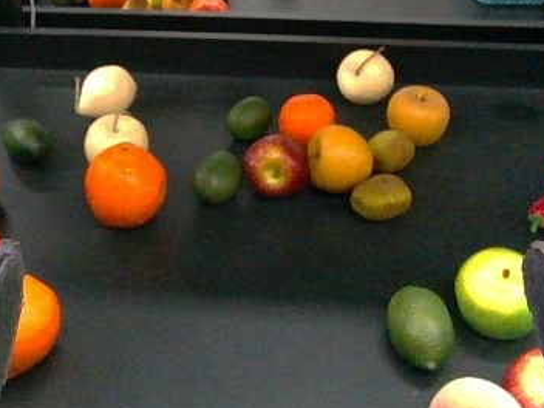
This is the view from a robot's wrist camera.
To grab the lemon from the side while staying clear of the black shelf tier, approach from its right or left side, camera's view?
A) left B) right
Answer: B)
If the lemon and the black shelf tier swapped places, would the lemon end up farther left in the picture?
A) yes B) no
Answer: A)
